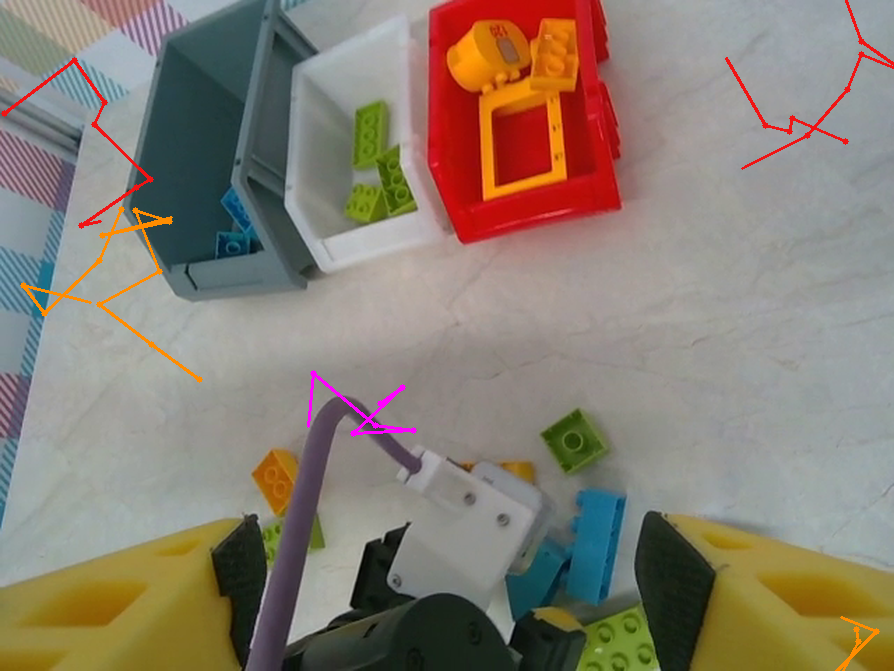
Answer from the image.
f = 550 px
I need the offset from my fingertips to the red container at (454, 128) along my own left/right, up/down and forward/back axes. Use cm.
0.7 centimeters to the right, 3.3 centimeters up and 36.3 centimeters forward in the hand's frame.
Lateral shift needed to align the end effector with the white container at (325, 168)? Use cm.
Approximately 10.6 centimeters to the left.
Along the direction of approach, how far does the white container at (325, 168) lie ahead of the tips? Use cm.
The white container at (325, 168) is 43.4 centimeters ahead.
